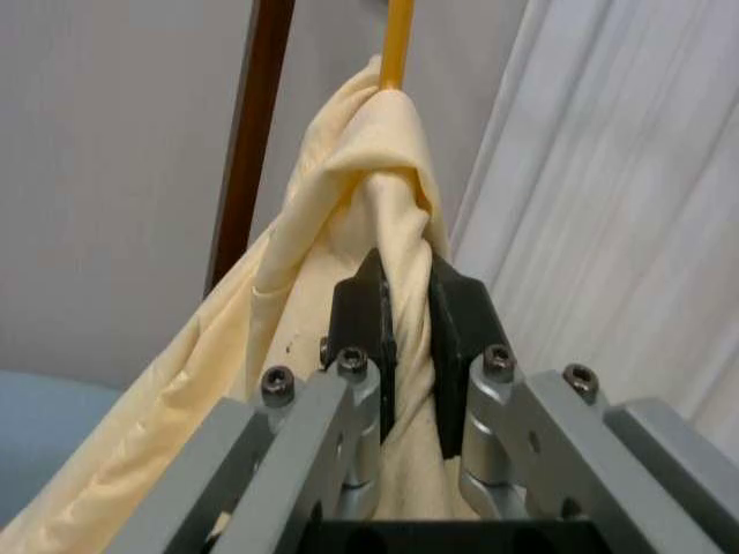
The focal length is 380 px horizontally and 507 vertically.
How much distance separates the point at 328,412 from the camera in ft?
0.24

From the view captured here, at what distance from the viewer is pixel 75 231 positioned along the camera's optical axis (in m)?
0.52

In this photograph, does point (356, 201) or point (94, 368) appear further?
point (94, 368)

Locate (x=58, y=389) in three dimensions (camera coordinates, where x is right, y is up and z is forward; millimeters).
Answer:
(-464, -127, 566)

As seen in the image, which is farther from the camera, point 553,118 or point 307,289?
point 553,118

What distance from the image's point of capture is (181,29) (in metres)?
0.48

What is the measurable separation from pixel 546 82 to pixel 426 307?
0.61 metres

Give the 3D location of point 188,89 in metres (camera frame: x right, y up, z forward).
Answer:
(-0.234, 0.186, 0.499)

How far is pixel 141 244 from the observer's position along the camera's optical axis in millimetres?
548

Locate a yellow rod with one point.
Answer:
(396, 39)

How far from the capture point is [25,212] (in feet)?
1.63

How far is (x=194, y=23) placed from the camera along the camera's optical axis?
481mm

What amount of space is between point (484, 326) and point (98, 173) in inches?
22.56

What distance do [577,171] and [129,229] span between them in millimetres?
661

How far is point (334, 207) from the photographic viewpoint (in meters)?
0.15

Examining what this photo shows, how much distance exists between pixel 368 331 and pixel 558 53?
0.64 metres

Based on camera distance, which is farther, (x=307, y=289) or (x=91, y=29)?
(x=91, y=29)

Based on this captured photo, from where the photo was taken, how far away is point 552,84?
1.959 feet
